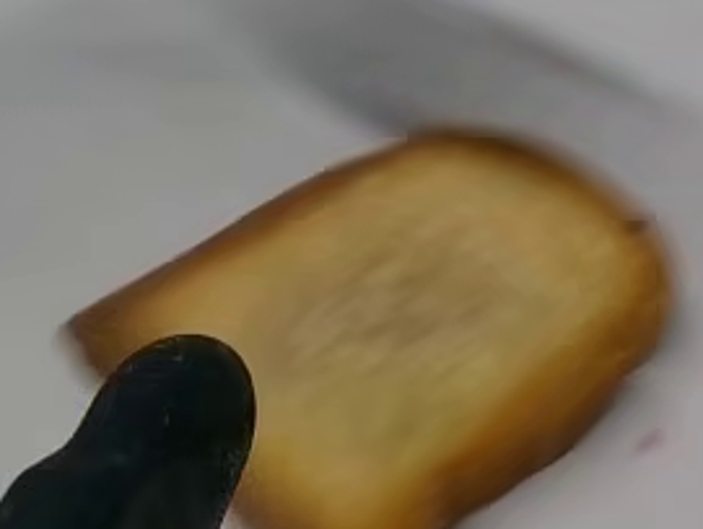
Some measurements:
**Question:** When you look at this picture and think about how far things are from the camera, which would you say is nearer, pixel (92,442) or pixel (683,335)? Tell me briefly.
**Answer:** For pixel (92,442) versus pixel (683,335), closer to the camera is pixel (92,442).

**Question:** Guess how far pixel (496,283) is from the lens. Tell me briefly.
**Answer:** The distance from the camera to pixel (496,283) is 25.8 centimeters.

**Question:** Give me the range from the camera to pixel (268,190). Tell me briefly.
**Answer:** The estimated depth of pixel (268,190) from the camera is 32.3 centimeters.

